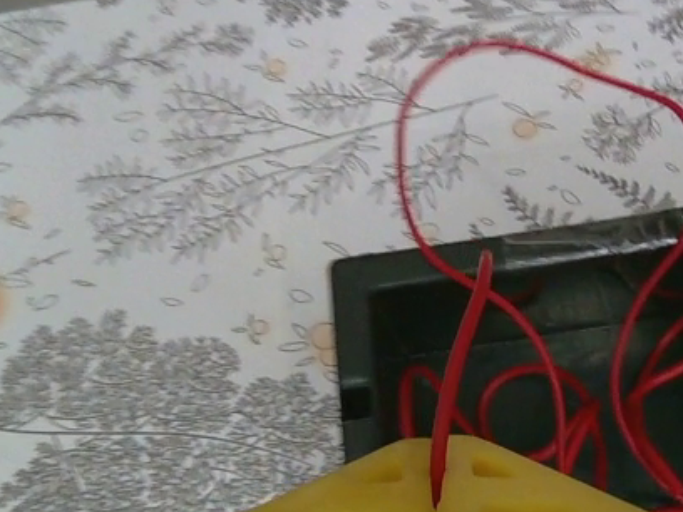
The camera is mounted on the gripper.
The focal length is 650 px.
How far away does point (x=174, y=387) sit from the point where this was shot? 23.9 centimetres
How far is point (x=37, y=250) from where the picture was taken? 26.9 centimetres
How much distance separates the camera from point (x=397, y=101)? 26.0 centimetres
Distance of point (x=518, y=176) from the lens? 23.9 centimetres
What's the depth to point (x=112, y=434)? 23.8 centimetres
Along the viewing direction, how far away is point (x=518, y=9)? 26.4 centimetres
